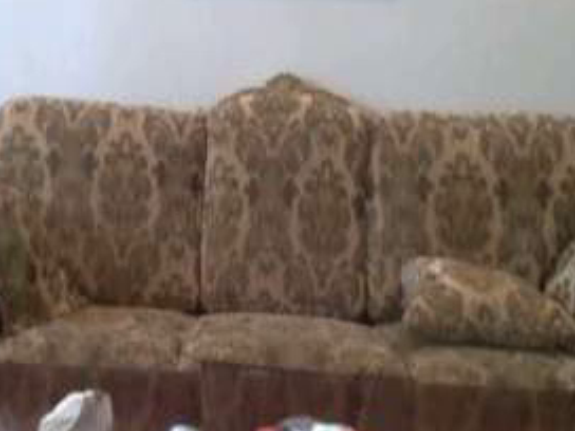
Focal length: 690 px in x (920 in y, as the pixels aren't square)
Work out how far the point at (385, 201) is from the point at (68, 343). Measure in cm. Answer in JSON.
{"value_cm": 109.3}
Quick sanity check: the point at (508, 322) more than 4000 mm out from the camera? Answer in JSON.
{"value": false}
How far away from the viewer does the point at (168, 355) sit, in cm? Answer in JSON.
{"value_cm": 170.7}
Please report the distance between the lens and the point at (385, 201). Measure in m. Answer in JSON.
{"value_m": 2.296}
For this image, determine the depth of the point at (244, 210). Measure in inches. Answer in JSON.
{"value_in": 89.1}
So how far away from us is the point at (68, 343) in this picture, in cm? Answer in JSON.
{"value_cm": 167.6}
